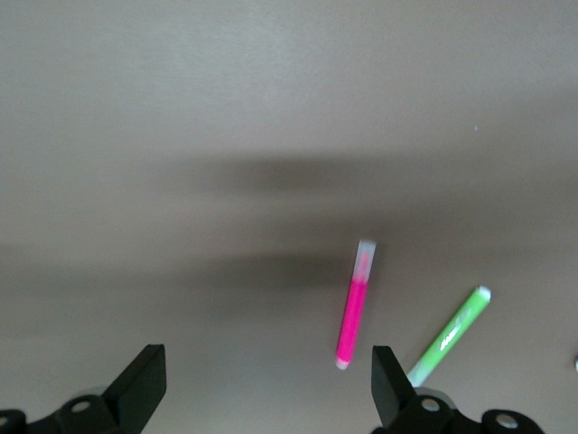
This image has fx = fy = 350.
### How far are the pincers' tips from the pink marker at pixel (353, 306)? Report lengths in centimetres.
Roughly 18.1 centimeters.

### Is the lime-green marker at pixel (449, 334) positioned less than 19 centimeters from the arm's fingertips? Reply YES or NO.
NO

